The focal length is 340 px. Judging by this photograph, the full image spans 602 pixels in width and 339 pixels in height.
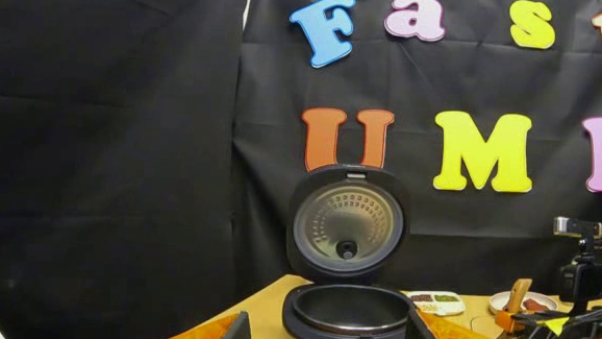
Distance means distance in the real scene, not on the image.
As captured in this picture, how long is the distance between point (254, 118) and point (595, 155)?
1.261 metres

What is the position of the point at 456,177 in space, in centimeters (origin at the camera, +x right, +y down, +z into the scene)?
(52.4, 3.3, 103.2)

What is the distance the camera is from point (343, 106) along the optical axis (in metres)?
1.165

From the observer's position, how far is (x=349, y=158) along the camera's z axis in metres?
1.147

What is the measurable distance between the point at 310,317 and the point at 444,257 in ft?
2.406

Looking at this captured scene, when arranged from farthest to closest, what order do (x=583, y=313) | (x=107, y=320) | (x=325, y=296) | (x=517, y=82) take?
(x=517, y=82), (x=107, y=320), (x=325, y=296), (x=583, y=313)

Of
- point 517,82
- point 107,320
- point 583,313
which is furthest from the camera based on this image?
point 517,82

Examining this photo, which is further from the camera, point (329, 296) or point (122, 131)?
point (122, 131)

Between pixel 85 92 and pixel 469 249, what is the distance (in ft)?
4.285

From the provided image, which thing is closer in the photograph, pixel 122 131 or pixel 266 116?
pixel 122 131

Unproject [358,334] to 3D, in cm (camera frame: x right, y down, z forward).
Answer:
(7.5, 26.5, 41.1)

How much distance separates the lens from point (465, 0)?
102.8 cm

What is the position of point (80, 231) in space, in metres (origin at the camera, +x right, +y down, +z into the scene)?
(-0.635, 0.194, 0.779)

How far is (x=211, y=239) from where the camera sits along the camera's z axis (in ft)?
3.770

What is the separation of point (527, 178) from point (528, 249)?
0.280 m

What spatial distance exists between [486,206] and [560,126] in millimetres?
434

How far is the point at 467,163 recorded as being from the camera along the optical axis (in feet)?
3.363

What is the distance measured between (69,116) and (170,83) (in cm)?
36.6

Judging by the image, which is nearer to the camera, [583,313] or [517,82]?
[583,313]

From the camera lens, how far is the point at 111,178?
2.822 feet

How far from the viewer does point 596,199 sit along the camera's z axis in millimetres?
803

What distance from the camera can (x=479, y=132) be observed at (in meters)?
1.019

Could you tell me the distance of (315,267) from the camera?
22.96 inches
